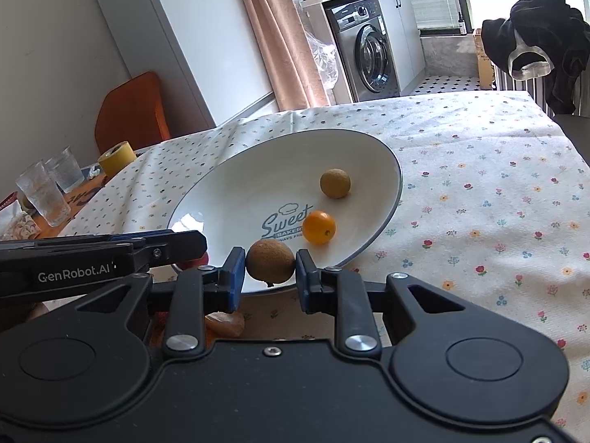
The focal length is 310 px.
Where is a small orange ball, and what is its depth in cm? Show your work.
Location: (319, 226)
Opposite edges: (309, 242), (328, 214)
Span in pixels = sqrt((328 - 309)^2 + (242 - 214)^2) = 34 px
Real span: about 2.5 cm
Distance from the camera = focal length * real span / span in pixels = 310 * 2.5 / 34 = 22.8 cm
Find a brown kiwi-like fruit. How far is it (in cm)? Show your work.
Location: (335, 182)
Opposite edges: (320, 183), (350, 183)
Span in pixels = 350 - 320 = 30 px
Real span: about 2.7 cm
Distance from the camera = focal length * real span / span in pixels = 310 * 2.7 / 30 = 27.9 cm
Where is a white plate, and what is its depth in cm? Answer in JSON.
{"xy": [262, 193], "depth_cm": 31.4}
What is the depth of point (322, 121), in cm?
43.7
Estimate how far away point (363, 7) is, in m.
1.597
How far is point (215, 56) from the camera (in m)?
1.048
